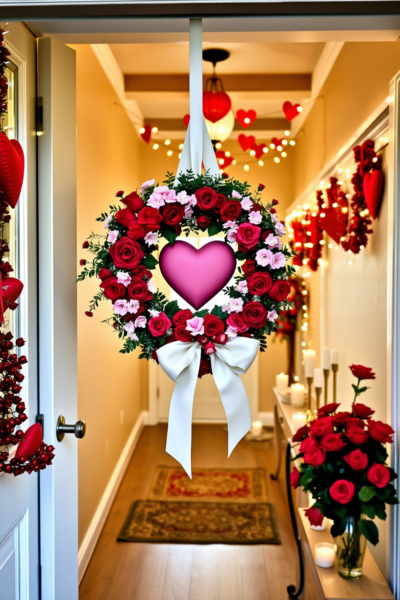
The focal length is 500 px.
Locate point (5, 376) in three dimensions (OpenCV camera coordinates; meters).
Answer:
(-0.41, 0.16, 1.04)

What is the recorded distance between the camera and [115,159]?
11.4 feet

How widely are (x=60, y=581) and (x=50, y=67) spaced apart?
1.42 m

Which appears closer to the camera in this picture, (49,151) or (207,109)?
(49,151)

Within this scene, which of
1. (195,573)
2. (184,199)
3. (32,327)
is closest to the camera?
(184,199)

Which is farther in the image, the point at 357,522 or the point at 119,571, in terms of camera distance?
the point at 119,571

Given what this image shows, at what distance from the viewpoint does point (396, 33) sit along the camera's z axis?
1.26 meters

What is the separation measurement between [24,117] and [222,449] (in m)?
3.63

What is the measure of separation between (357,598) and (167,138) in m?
4.15

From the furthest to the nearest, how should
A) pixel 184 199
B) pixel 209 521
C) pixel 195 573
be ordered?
pixel 209 521, pixel 195 573, pixel 184 199

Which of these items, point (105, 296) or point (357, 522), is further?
point (357, 522)

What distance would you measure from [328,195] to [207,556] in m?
2.03

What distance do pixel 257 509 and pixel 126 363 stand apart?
1.50 metres

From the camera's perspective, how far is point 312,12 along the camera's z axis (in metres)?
1.09

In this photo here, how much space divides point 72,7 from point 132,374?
360 cm

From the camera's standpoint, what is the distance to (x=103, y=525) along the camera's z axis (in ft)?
9.69

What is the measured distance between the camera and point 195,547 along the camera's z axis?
2730 millimetres

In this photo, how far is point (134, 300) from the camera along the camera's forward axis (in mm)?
1122

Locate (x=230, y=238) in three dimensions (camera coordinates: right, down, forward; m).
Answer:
(0.07, -0.14, 1.17)

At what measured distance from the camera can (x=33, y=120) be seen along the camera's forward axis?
1.34 m

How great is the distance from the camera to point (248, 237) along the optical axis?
1.14 meters

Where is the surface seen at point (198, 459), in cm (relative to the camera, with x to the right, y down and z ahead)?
(-1, 132, 411)

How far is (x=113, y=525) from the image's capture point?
2.97m
